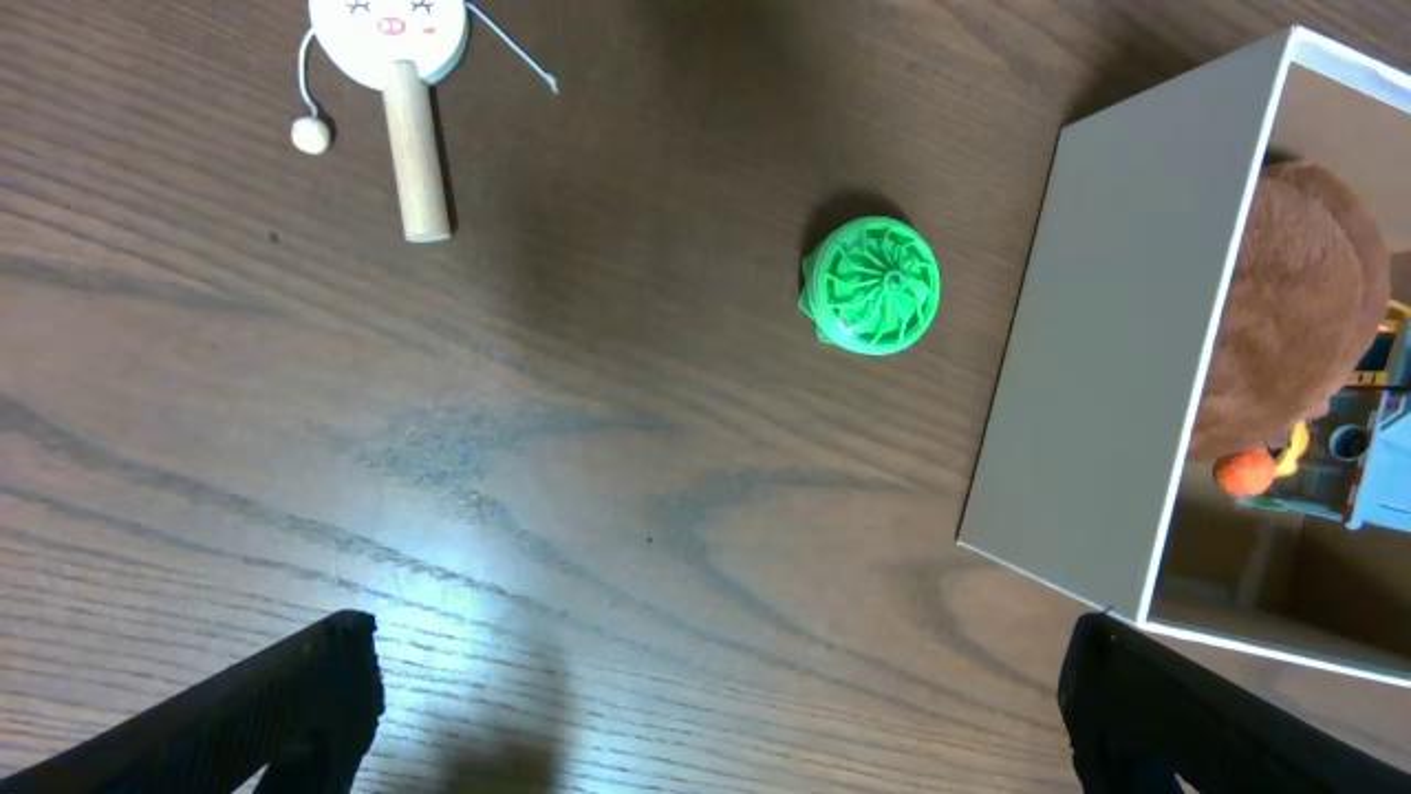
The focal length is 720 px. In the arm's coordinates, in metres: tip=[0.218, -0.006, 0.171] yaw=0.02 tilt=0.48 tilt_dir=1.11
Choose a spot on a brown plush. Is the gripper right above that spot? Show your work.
Brown plush: at (1306, 307)
Going straight down, the gripper lands at: (597, 471)
Gap right in the picture ≈ 0.229 m
Gap up in the picture ≈ 0.060 m
Picture right, in the arm's axes = (cos(yaw), sin(yaw)) = (cos(0.02), sin(0.02)) = (1.000, 0.020)
Picture up, in the arm's axes = (-sin(yaw), cos(yaw)) = (-0.020, 1.000)
Move = gap right * picture right + gap up * picture up = 0.229 * (1.000, 0.020) + 0.060 * (-0.020, 1.000) = (0.228, 0.065) m
Target = tip + move = (0.218, -0.006) + (0.228, 0.065) = (0.446, 0.059) m
Distance to move = sqrt(0.228^2 + 0.065^2) = 0.237 m
Lined up (within 0.02 m)? 0.237 >= 0.02, so no
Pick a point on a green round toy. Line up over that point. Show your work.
Green round toy: at (869, 301)
Going straight down, the gripper lands at: (597, 471)
Gap right in the picture ≈ 0.096 m
Gap up in the picture ≈ 0.064 m
Picture right, in the arm's axes = (cos(yaw), sin(yaw)) = (cos(0.02), sin(0.02)) = (1.000, 0.020)
Picture up, in the arm's axes = (-sin(yaw), cos(yaw)) = (-0.020, 1.000)
Move = gap right * picture right + gap up * picture up = 0.096 * (1.000, 0.020) + 0.064 * (-0.020, 1.000) = (0.095, 0.066) m
Target = tip + move = (0.218, -0.006) + (0.095, 0.066) = (0.313, 0.060) m
Distance to move = sqrt(0.095^2 + 0.066^2) = 0.116 m
Lined up to begin with (within 0.02 m)? 0.116 >= 0.02, so no
